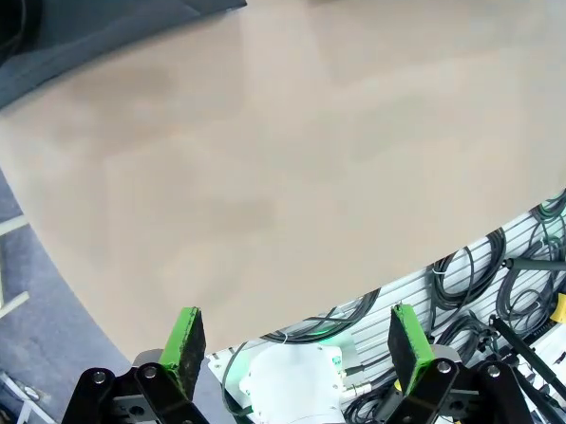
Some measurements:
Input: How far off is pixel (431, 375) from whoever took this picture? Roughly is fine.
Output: Looks like 9 cm.
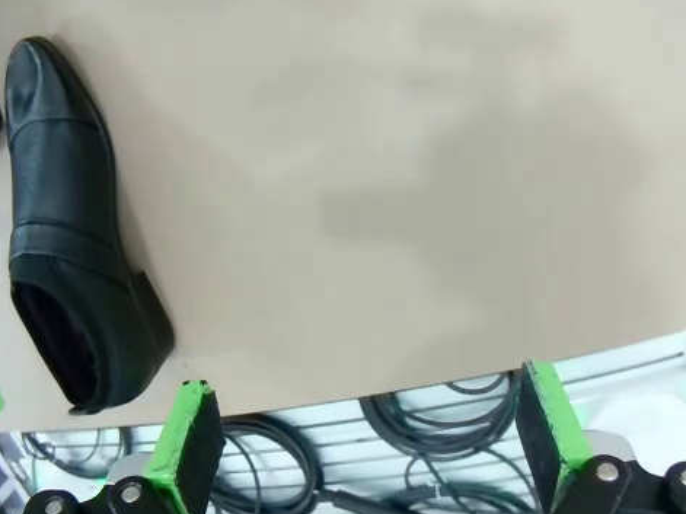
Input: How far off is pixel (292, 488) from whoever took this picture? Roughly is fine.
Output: Looks like 62 cm.
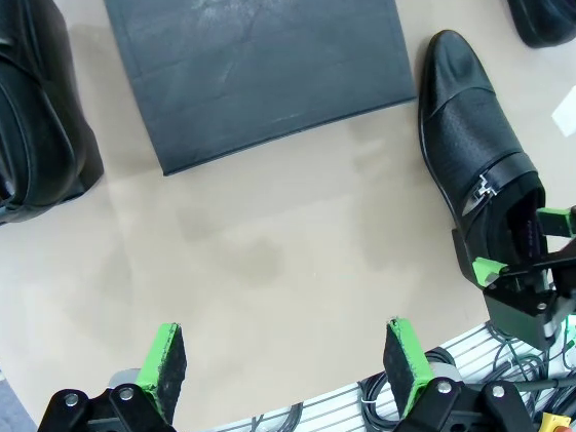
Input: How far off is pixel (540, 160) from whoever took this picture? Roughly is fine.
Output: Looks like 38 cm.
